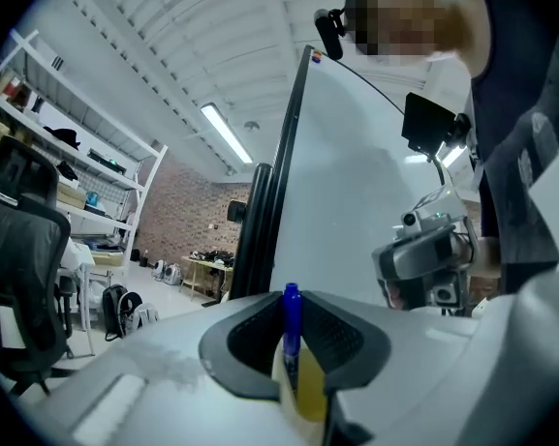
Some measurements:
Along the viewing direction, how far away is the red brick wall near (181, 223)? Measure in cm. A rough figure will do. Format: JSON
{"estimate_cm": 312}

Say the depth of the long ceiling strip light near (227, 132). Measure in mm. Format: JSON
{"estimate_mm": 1603}

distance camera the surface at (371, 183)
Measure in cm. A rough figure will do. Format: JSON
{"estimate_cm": 24}

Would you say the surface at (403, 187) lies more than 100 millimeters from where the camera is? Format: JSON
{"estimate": true}

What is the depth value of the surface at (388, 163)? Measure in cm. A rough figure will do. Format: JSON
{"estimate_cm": 28}

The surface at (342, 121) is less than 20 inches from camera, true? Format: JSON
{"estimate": true}

